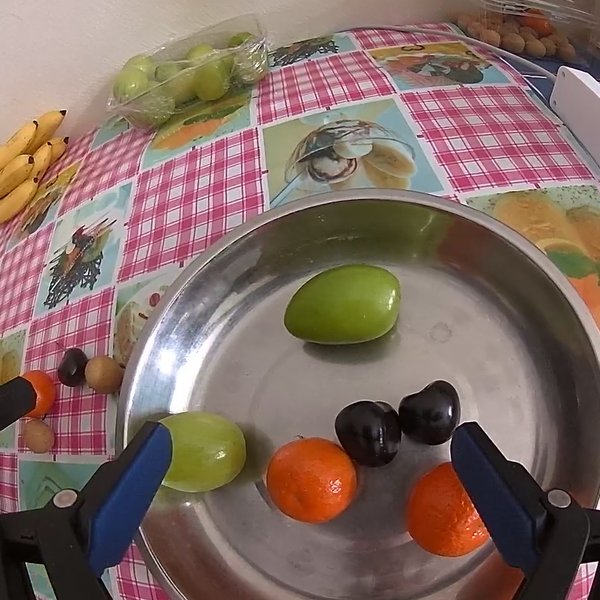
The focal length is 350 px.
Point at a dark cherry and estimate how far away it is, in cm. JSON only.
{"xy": [368, 433], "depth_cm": 13.3}
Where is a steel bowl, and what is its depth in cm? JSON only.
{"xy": [343, 594], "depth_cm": 12.9}
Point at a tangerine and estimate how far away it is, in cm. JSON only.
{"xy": [311, 481], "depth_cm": 12.5}
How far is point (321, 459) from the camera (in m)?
0.13
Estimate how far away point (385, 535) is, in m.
0.14
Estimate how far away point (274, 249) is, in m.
0.18
